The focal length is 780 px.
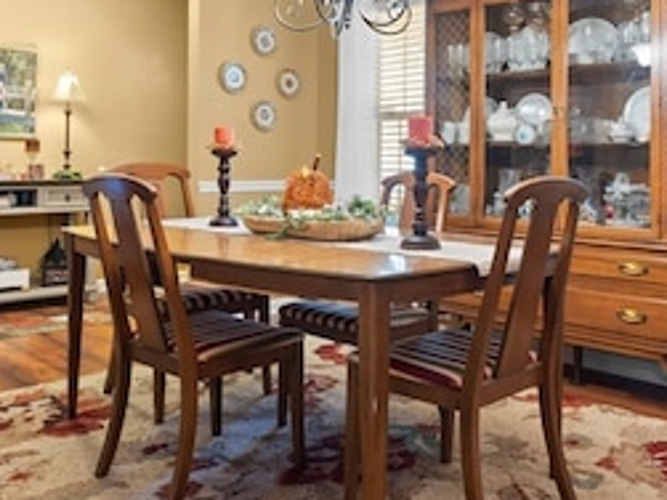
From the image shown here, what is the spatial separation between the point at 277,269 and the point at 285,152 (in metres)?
3.52

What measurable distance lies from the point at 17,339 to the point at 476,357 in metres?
3.38

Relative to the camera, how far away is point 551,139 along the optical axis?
12.1 ft

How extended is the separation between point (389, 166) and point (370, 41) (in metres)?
0.84

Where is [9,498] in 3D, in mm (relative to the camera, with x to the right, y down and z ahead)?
(-946, 716, 2453)

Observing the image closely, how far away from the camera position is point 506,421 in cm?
307

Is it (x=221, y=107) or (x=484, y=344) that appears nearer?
(x=484, y=344)

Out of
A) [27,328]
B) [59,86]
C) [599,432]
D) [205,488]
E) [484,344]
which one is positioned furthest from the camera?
[59,86]

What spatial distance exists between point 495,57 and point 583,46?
0.51 metres

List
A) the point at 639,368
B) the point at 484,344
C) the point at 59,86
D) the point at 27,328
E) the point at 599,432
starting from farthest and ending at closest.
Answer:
the point at 59,86 > the point at 27,328 > the point at 639,368 > the point at 599,432 > the point at 484,344

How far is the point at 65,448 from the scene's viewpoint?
2.85 m

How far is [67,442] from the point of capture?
2903mm

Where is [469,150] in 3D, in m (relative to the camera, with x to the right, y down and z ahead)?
(0.73, -0.54, 4.07)

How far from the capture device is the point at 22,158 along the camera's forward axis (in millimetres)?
5915

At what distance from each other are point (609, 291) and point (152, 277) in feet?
6.40

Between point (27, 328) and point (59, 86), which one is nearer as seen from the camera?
point (27, 328)

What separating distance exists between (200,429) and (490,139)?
79.8 inches

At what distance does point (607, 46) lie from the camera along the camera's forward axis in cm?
346

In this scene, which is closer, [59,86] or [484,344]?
[484,344]

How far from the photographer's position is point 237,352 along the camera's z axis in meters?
2.40

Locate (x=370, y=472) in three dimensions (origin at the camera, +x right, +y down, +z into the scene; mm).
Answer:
(94, 517, 1916)

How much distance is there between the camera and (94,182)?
234 centimetres

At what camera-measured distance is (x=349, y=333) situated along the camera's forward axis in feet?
8.46
